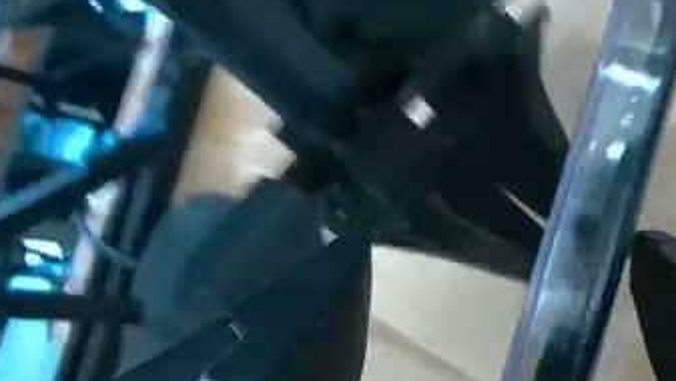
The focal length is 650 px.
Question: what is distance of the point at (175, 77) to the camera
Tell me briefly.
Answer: From the viewpoint of this photo, the point at (175, 77) is 52.1 centimeters away.

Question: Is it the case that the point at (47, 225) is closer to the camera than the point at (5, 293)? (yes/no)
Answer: no

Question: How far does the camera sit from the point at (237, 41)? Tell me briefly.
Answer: The camera sees the point at (237, 41) at a depth of 16.3 centimeters.

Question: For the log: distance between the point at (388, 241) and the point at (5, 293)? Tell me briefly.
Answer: Taking depth into account, the point at (388, 241) and the point at (5, 293) are 25.6 centimeters apart.

